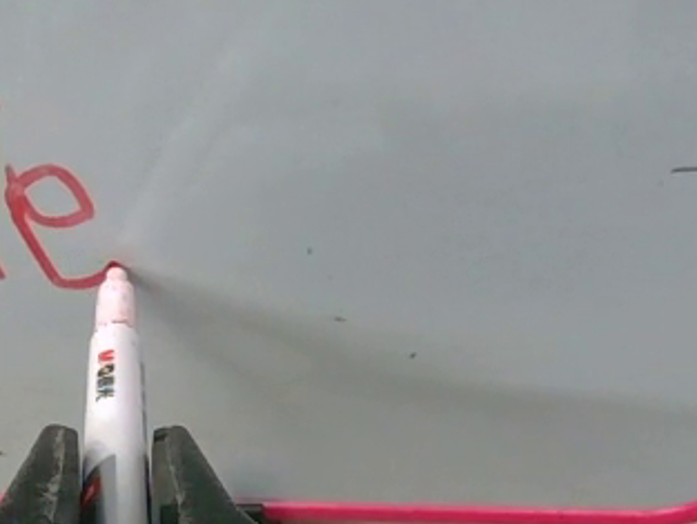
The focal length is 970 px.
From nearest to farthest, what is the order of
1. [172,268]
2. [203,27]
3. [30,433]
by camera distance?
[203,27]
[172,268]
[30,433]

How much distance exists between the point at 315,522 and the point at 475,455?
66 mm

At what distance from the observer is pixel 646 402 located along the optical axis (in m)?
0.212

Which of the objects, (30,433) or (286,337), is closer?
(286,337)

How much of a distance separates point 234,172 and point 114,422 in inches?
2.37

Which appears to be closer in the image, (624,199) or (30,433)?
(624,199)

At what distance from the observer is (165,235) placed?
7.72 inches

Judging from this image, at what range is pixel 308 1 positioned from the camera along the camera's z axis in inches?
6.38

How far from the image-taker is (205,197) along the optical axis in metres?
0.189

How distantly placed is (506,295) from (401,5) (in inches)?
2.48

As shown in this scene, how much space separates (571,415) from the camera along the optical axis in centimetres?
21.7

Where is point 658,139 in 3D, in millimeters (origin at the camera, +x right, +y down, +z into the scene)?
(48, -19, 173)

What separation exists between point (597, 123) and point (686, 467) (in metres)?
0.090

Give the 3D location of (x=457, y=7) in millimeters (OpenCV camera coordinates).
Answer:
(16, -39, 161)

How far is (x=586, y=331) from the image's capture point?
20.1cm

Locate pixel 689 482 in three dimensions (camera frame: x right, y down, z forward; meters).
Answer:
(0.072, 0.048, 0.227)

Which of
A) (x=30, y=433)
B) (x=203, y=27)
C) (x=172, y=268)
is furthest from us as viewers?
(x=30, y=433)

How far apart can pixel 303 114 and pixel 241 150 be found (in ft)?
0.046

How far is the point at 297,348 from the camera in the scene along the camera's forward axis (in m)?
0.213

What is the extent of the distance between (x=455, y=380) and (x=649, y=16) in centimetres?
8.4

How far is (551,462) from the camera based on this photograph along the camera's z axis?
8.97 inches

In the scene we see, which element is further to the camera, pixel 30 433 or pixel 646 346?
pixel 30 433

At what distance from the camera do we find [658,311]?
0.195 metres
